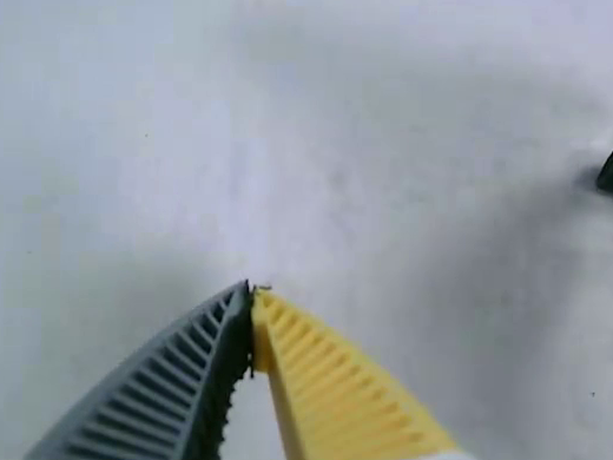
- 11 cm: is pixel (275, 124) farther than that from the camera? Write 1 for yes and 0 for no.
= 1
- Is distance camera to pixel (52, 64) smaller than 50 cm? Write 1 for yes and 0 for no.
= 1
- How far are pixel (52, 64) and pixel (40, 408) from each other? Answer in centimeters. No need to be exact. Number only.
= 14
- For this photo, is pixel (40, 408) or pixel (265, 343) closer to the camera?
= pixel (265, 343)
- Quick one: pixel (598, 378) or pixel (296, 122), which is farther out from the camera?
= pixel (296, 122)
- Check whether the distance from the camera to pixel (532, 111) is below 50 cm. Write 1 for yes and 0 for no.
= 1
